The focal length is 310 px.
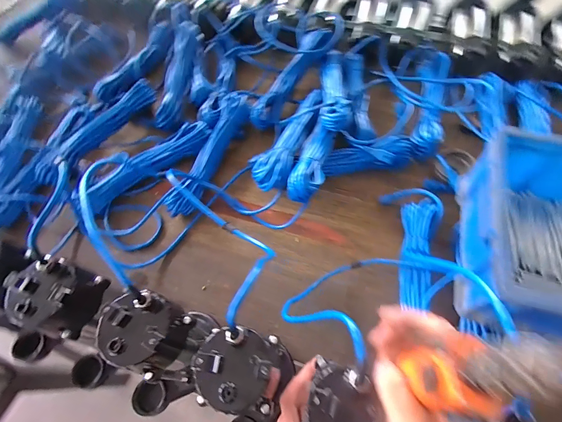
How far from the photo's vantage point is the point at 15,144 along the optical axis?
2.540 ft

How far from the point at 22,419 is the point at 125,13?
4.609 ft

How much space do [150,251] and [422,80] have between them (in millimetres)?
814

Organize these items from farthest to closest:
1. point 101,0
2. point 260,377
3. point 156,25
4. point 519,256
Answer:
point 101,0, point 156,25, point 519,256, point 260,377

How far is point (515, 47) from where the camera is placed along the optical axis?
2.688 ft

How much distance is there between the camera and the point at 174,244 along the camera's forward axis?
2.199 feet

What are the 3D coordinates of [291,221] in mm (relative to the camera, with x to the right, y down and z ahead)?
(22, 23, 657)

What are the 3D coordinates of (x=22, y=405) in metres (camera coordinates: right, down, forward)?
(-0.742, 0.557, 0.887)

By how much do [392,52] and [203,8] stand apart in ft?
2.001

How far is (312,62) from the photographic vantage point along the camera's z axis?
885mm

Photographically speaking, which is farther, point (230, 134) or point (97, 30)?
point (97, 30)

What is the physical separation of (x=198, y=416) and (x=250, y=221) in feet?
3.192

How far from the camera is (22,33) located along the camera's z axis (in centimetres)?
110.4

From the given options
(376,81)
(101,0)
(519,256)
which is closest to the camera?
(519,256)

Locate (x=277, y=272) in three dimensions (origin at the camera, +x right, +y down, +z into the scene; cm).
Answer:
(-0.7, 12.2, 61.4)

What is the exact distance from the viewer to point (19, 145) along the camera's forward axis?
31.04 inches

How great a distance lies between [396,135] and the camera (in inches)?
29.33

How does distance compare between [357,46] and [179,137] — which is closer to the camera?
[179,137]

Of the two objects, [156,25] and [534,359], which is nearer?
[534,359]

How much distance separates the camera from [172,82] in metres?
0.863

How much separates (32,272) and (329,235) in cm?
49.9

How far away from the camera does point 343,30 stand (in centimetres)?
90.7

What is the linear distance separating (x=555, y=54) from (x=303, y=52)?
65.7 centimetres
